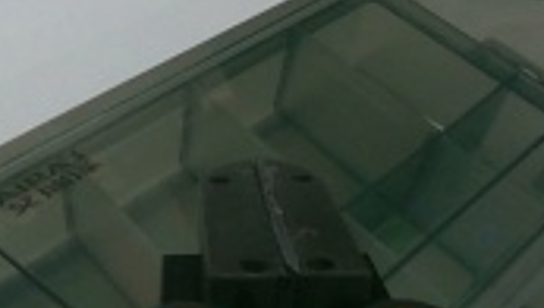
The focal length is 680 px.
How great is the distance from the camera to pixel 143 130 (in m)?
0.206

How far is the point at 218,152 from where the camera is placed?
214mm

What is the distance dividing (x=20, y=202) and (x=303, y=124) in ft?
0.308

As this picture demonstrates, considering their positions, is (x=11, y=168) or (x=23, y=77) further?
(x=23, y=77)

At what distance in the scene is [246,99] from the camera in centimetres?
22.7

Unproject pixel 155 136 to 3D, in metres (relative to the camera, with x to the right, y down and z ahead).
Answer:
(-0.036, -0.005, 0.207)

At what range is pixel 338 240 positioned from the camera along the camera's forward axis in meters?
0.088

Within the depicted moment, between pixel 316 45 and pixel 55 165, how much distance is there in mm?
104

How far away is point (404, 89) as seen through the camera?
23.5 cm

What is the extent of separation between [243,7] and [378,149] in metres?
0.128

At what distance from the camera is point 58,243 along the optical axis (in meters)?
0.176

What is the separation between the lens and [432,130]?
0.221 m

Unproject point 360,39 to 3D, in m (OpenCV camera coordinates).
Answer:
(0.031, -0.041, 0.251)

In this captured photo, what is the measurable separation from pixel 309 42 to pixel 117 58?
0.085 metres

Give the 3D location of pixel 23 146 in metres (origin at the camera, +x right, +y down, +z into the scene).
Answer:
(-0.071, -0.002, 0.189)

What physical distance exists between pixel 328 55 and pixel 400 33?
30 millimetres

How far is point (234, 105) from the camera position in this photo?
22.4 cm

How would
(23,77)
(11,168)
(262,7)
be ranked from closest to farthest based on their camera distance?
(11,168) → (23,77) → (262,7)

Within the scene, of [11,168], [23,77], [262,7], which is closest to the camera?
[11,168]

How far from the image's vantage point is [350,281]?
80 millimetres

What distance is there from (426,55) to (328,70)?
3.5cm
